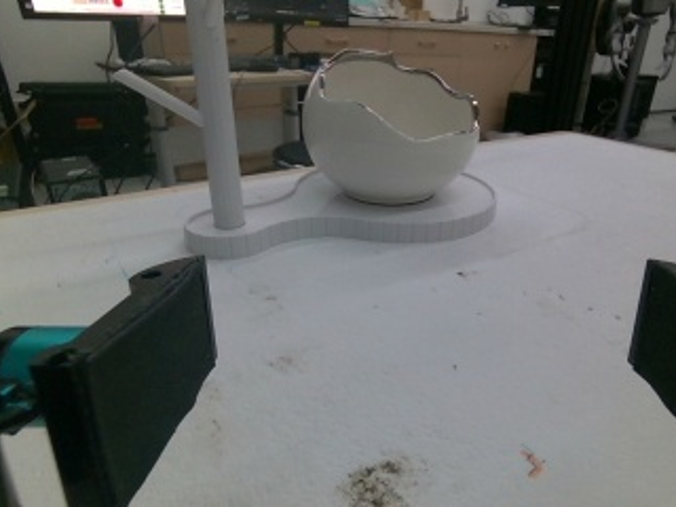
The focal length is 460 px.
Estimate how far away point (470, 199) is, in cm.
37.2
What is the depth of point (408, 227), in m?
0.320
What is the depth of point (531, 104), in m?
2.962
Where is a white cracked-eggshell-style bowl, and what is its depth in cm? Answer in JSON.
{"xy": [387, 155], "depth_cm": 30.7}
